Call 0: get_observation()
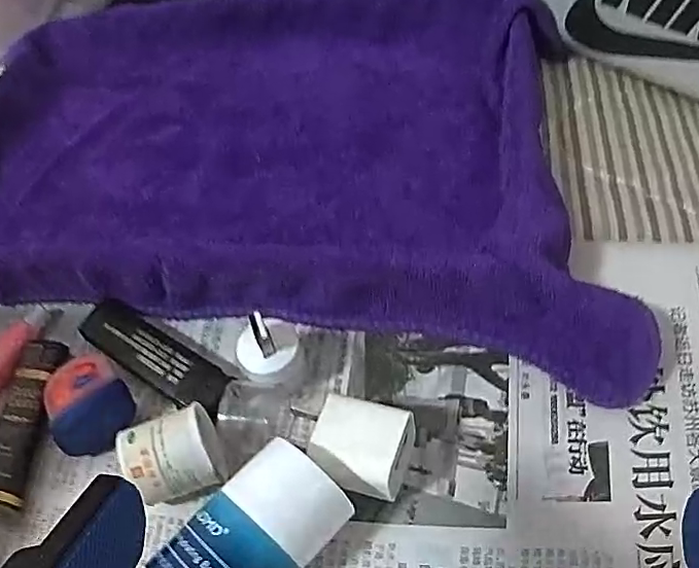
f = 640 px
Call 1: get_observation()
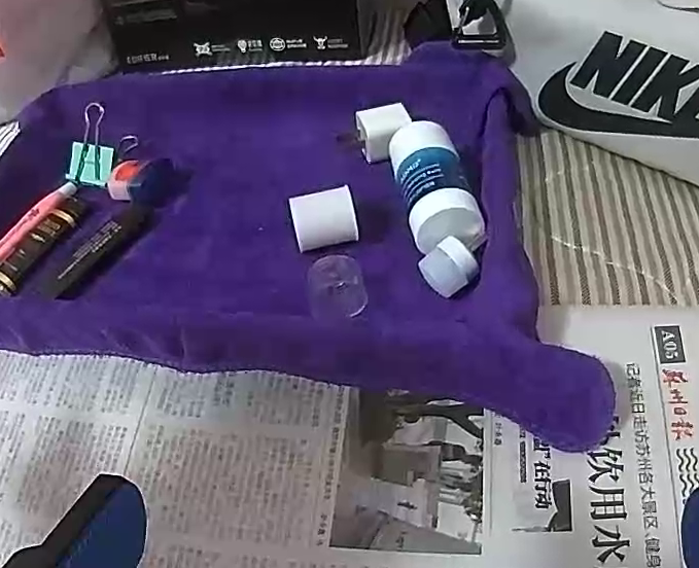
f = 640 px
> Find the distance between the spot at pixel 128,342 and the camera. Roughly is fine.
approx. 288 mm
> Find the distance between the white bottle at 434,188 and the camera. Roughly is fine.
approx. 308 mm
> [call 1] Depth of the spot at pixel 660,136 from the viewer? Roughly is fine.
approx. 325 mm
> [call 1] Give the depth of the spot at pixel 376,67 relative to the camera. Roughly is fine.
approx. 390 mm
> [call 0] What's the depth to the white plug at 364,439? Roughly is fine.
approx. 195 mm
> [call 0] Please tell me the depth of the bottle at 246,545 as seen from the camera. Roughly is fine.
approx. 170 mm
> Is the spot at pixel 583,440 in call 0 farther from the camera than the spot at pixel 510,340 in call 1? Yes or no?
no
